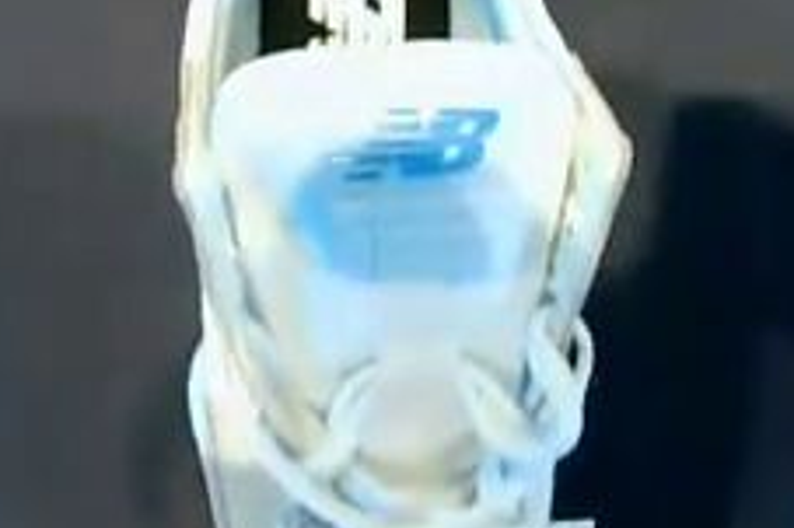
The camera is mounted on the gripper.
Quick check: width of the white tongue located at column 390, row 169?
A. 2 in
B. 5 in
A. 2 in
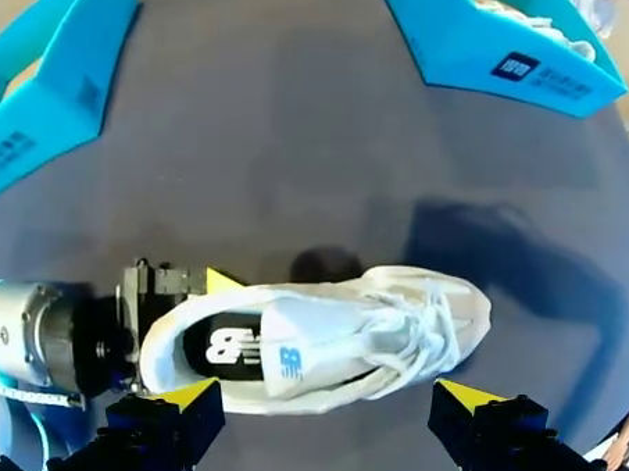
Quick check: width of the white shoe located at column 288, row 346?
A. 3 in
B. 6 in
A. 3 in
